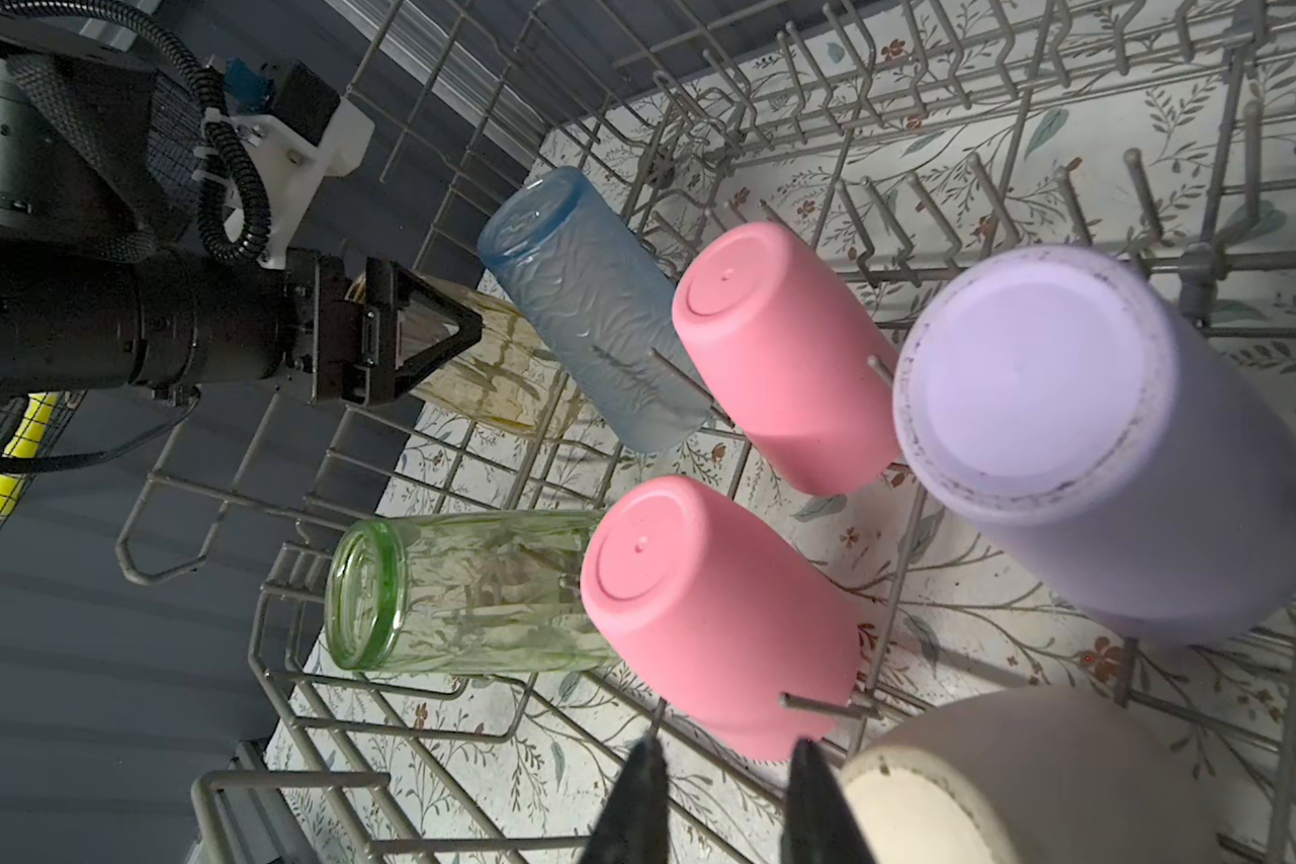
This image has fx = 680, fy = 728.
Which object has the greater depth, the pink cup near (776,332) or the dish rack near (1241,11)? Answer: The dish rack.
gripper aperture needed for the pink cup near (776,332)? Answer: 7 centimetres.
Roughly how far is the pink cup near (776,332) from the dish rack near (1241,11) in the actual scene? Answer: 28 centimetres.
